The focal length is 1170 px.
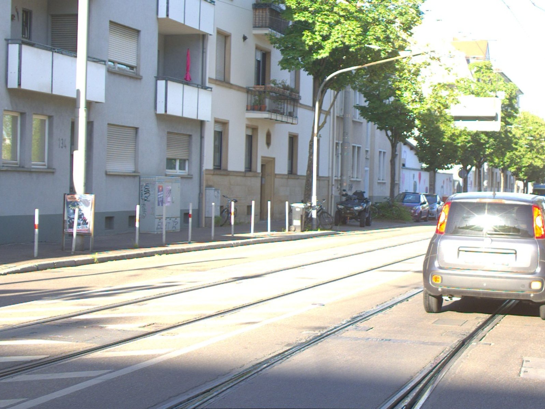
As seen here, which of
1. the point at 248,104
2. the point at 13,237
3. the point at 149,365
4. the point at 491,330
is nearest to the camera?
the point at 149,365

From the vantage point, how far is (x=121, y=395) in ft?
27.4

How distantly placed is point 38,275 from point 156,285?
11.3 ft

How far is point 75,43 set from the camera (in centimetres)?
3105

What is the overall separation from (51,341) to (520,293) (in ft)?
17.7

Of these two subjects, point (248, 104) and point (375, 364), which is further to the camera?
point (248, 104)

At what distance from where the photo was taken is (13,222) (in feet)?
87.2

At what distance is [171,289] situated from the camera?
55.0 feet

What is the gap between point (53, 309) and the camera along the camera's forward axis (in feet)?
45.5

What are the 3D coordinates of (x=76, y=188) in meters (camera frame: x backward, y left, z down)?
(-29.52, 4.97, -0.40)

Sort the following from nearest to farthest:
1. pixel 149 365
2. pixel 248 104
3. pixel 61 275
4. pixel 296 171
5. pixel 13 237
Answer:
pixel 149 365 < pixel 61 275 < pixel 13 237 < pixel 248 104 < pixel 296 171

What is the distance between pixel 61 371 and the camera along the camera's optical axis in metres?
9.31

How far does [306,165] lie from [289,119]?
20.1ft

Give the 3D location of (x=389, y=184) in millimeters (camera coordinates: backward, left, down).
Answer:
(-66973, -6695, -1141)

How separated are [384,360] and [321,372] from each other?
3.54ft

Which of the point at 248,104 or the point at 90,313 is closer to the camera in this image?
the point at 90,313

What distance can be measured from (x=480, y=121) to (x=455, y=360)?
63.1m

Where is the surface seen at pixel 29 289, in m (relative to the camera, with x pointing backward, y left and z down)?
(-16.84, 3.51, 1.22)

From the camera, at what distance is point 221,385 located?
9051 millimetres

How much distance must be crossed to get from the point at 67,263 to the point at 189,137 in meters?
14.8

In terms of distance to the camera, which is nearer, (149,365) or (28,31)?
(149,365)

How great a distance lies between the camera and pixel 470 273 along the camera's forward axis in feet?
44.2

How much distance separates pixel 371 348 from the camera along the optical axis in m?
11.3
